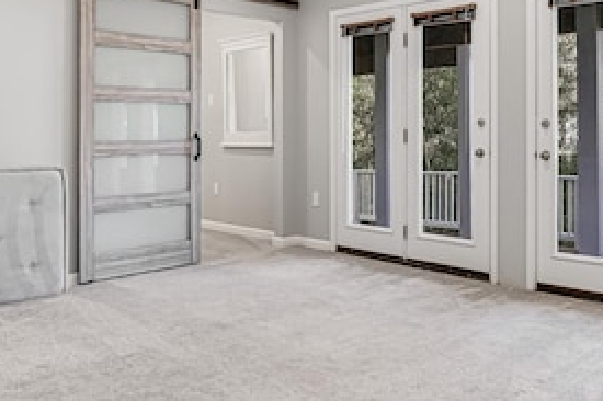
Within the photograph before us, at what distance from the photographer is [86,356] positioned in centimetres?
344

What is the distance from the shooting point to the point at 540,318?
3685 mm

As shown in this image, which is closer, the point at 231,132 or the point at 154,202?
the point at 154,202

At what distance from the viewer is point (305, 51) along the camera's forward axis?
6.00 metres

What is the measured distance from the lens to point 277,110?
6119 mm

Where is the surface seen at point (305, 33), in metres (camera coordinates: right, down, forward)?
(0.06, -1.55, 5.97)

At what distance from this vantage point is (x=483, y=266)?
183 inches

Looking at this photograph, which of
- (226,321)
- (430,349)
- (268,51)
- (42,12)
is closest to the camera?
(430,349)

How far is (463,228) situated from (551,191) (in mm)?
824

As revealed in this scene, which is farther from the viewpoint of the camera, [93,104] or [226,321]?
[93,104]

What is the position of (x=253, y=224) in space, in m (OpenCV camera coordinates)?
(-0.45, 0.23, 6.87)

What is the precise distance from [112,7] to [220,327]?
2.61 meters

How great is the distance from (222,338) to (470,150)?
2.24 meters

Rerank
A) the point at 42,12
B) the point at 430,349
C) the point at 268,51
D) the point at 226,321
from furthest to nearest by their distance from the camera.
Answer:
the point at 268,51, the point at 42,12, the point at 226,321, the point at 430,349

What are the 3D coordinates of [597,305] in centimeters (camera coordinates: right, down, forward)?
(186, 66, 391)

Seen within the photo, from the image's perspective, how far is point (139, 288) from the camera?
4.80 m

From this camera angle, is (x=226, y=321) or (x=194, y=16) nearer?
(x=226, y=321)

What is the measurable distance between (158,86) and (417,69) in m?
2.02

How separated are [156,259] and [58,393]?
2376 mm

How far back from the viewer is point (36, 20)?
471cm

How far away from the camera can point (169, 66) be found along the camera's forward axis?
5303 mm

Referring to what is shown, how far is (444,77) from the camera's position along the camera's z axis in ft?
15.8

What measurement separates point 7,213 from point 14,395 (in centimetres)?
183
